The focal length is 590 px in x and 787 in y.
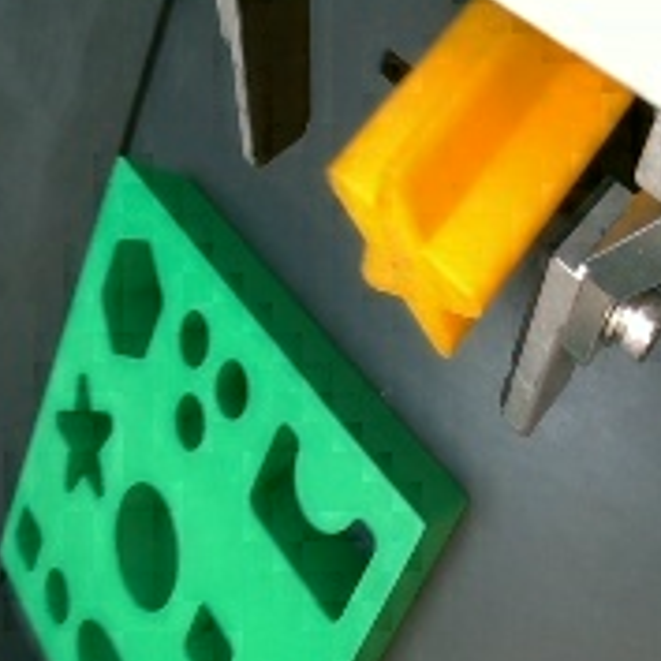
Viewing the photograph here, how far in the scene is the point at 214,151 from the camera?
1.183 ft

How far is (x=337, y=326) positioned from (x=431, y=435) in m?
0.067

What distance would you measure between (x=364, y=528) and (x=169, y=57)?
25.5cm

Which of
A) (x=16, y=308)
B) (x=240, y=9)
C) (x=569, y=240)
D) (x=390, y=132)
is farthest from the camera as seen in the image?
(x=16, y=308)

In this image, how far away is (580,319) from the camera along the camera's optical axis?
0.105 metres

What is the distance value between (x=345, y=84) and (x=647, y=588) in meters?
0.227

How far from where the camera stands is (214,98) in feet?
1.185

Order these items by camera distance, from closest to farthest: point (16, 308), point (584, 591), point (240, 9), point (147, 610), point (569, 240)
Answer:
point (569, 240) → point (240, 9) → point (584, 591) → point (147, 610) → point (16, 308)

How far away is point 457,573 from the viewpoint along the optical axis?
27.0 centimetres

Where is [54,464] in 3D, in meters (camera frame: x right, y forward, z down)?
(-0.172, 0.365, 0.063)

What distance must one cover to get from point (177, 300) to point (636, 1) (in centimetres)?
26.3

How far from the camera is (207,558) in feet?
0.955

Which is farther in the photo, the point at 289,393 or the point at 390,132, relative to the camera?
the point at 289,393

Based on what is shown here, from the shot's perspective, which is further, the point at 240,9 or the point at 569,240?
the point at 240,9

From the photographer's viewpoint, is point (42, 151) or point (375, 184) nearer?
point (375, 184)

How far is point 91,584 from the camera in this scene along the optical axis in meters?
0.344

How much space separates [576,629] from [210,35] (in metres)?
0.315

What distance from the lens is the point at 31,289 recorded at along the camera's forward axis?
0.419m

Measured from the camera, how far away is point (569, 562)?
0.795 ft

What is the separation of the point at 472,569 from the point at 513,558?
0.020 meters

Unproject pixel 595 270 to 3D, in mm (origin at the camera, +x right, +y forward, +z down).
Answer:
(46, 100, -8)

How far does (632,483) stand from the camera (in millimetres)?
229

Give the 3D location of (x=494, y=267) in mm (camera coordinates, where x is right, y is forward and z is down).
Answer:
(41, 146, -12)
